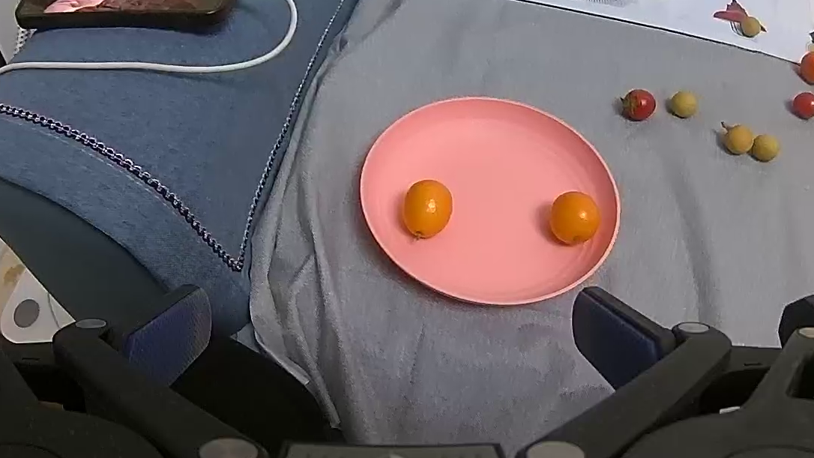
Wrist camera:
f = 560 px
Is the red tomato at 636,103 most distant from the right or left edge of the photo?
left
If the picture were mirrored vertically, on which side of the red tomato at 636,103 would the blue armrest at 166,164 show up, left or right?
left
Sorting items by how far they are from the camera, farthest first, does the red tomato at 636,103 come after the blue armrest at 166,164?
no
